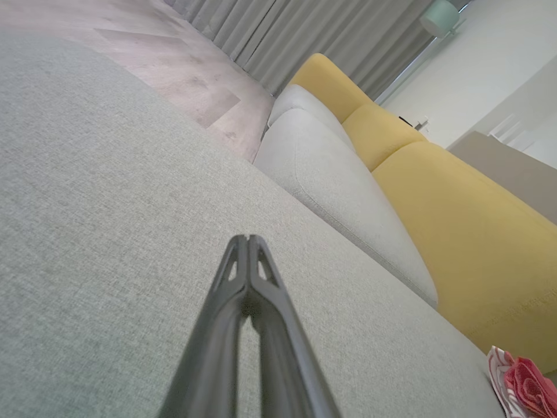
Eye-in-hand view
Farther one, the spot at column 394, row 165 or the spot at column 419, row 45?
The spot at column 419, row 45

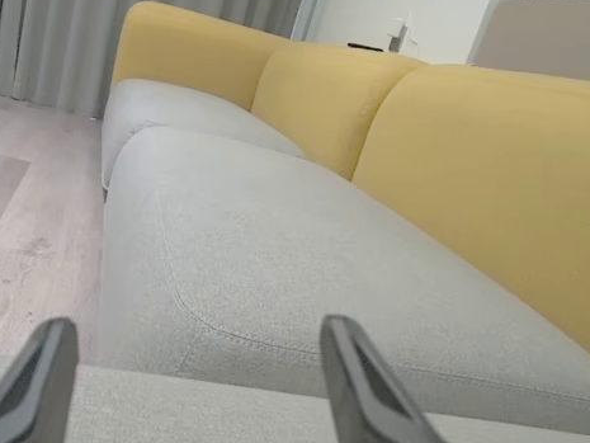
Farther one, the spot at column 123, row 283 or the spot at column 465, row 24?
The spot at column 465, row 24

